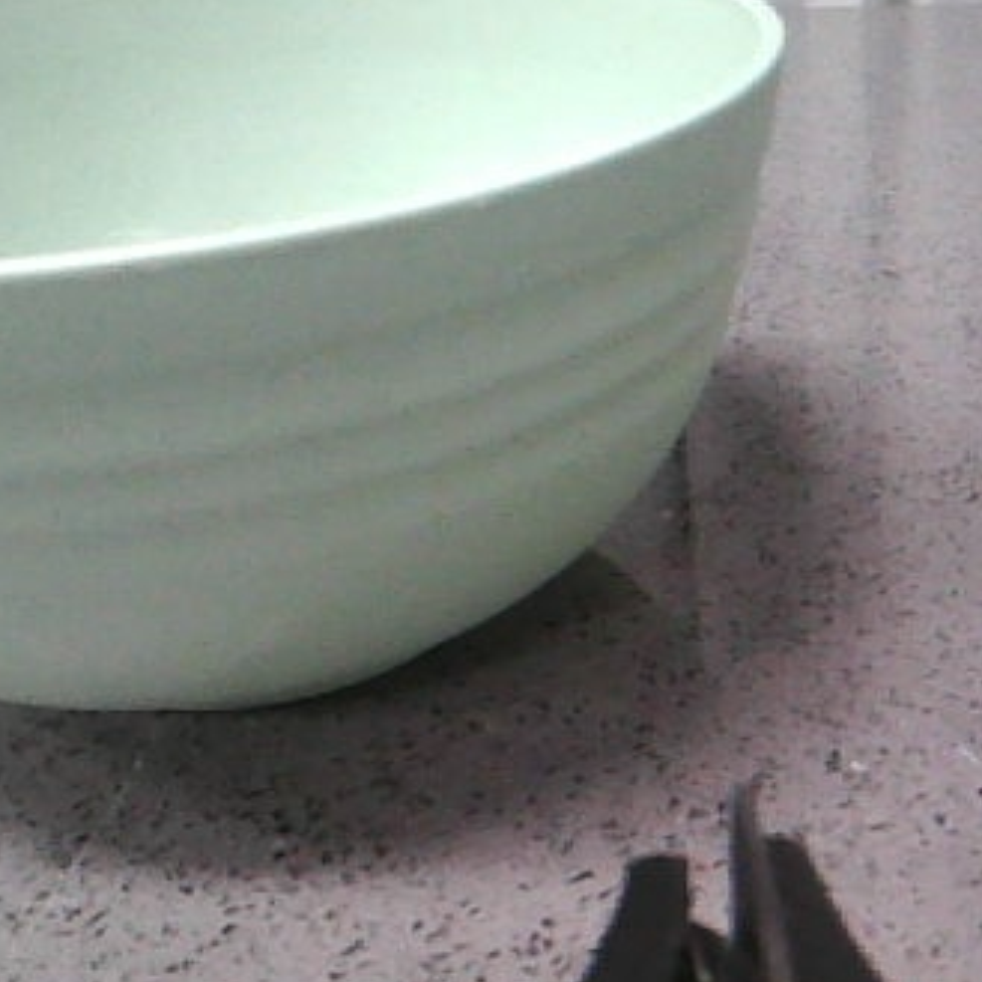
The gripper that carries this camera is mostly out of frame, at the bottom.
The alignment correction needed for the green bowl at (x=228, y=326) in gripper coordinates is 0.055 meters to the left and 0.038 meters up.
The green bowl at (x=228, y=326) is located 0.091 meters from the end effector's fingertips.
